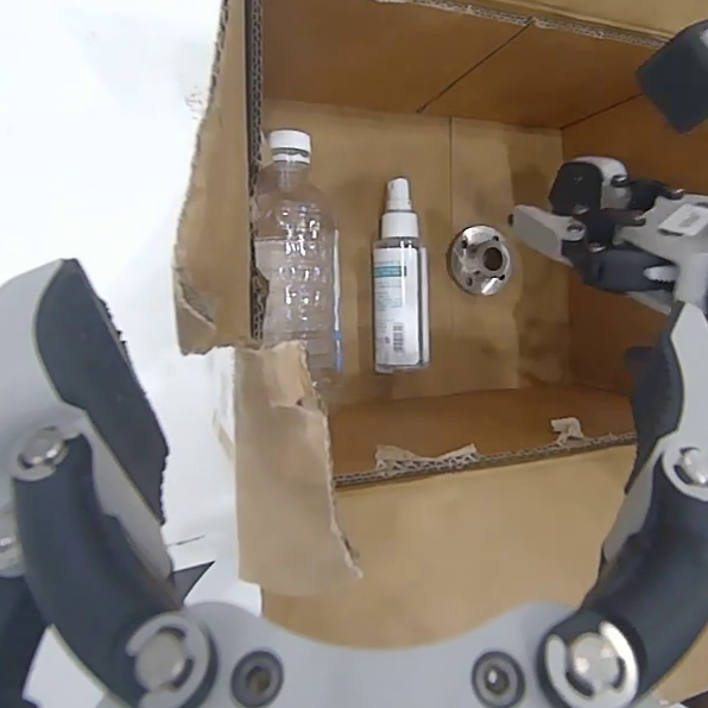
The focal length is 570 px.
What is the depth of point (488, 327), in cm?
46.5
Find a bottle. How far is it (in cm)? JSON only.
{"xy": [402, 307], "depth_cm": 40.1}
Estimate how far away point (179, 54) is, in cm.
38.6
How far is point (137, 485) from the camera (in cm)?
8.6
